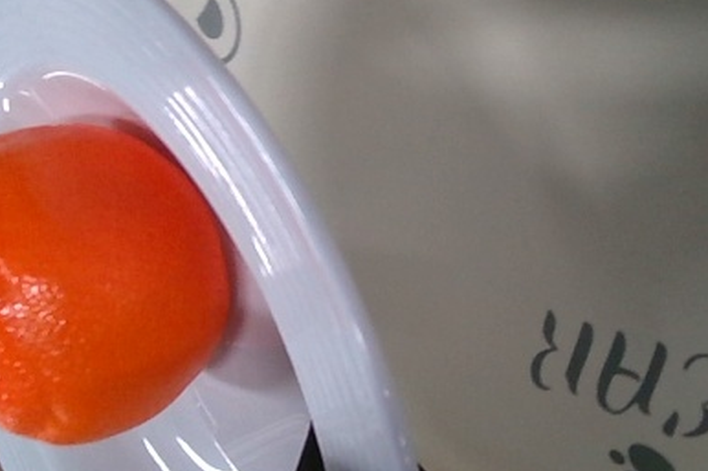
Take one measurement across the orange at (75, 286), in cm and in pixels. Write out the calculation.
Real size ~ 6.9 cm
Edges: (19, 130), (126, 428)
Apparent size = sqrt((126 - 19)**2 + (428 - 130)**2) = 317 px
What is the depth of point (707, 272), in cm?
17.3
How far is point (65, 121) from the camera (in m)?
0.168
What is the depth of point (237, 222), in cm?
10.9
